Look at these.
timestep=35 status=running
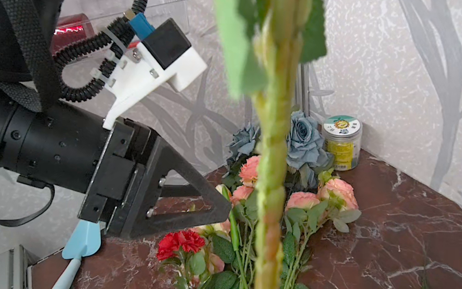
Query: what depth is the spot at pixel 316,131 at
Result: 57.3 centimetres
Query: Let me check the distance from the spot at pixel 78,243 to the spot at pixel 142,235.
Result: 48.8 centimetres
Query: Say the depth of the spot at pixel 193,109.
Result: 74.3 centimetres
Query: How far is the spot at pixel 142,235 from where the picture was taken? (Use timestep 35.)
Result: 21.9 centimetres
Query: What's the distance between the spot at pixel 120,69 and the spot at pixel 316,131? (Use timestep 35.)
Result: 40.4 centimetres
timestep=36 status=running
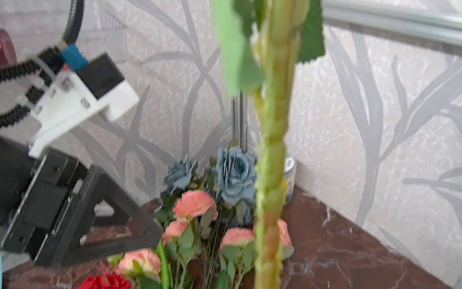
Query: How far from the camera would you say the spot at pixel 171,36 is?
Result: 69.3 centimetres
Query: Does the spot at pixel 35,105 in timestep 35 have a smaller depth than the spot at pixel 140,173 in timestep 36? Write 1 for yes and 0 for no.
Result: 1
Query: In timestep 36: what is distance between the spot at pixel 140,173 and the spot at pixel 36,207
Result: 56.0 centimetres
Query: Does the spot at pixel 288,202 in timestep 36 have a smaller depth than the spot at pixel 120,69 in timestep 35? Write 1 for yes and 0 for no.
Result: 0
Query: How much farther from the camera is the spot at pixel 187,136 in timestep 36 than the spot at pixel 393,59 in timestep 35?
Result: 22.2 centimetres
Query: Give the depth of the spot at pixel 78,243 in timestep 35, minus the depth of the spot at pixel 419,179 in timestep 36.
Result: 10.1 centimetres
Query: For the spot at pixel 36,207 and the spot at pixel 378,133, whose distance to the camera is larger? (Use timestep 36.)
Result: the spot at pixel 378,133
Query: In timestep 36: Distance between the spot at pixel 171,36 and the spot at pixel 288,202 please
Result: 42.7 centimetres
